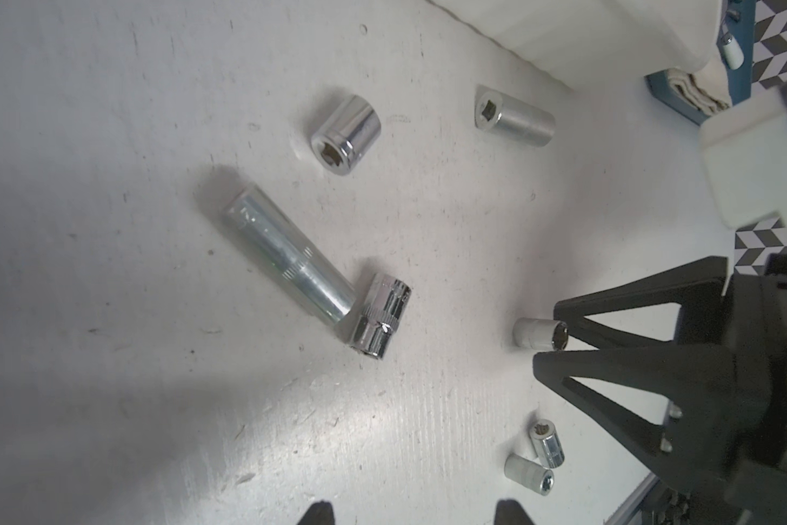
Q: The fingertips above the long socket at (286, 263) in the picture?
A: no
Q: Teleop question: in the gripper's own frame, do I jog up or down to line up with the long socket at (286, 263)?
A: up
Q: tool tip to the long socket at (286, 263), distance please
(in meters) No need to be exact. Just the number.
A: 0.07
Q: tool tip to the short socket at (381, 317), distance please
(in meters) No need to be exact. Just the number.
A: 0.06
